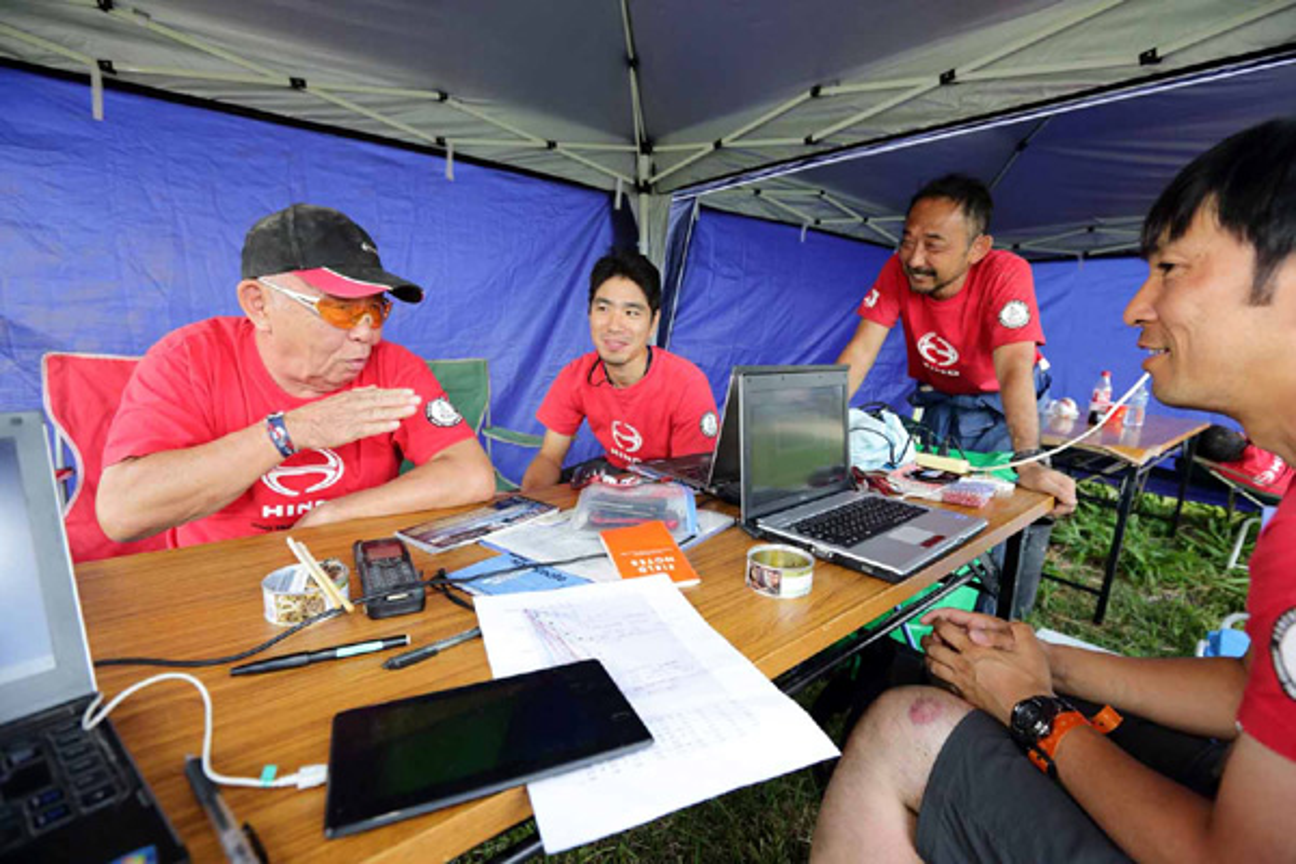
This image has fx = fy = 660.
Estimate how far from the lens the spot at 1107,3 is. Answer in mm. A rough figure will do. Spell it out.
One thousand three hundred seventy millimetres
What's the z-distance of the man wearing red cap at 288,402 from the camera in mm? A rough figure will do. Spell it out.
One thousand fifty-four millimetres
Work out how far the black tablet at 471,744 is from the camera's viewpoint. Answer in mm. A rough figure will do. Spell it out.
Four hundred seventy-nine millimetres
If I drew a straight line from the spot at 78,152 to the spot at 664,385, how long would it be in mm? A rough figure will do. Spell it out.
One thousand four hundred forty-five millimetres
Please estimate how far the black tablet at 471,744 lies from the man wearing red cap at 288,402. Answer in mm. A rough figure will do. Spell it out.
Seven hundred seventy-eight millimetres
